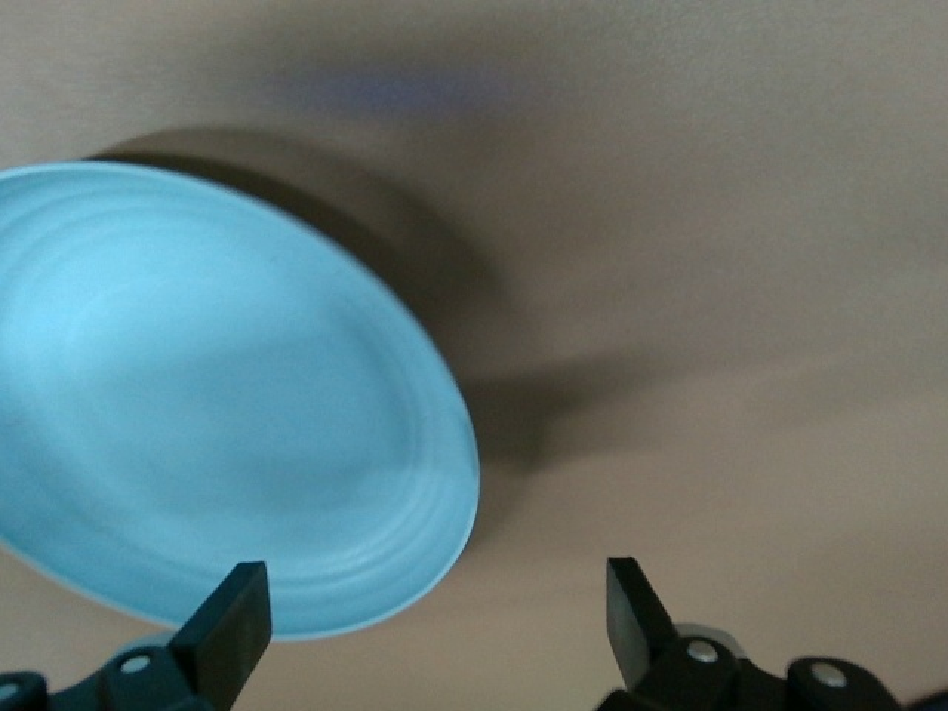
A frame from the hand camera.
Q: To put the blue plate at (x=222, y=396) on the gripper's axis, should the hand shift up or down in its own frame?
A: up
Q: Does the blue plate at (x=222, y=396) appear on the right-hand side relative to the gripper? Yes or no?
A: no
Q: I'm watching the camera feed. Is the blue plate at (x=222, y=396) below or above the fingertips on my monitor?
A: above
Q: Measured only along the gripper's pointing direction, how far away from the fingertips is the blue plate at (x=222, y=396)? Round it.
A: 5 cm
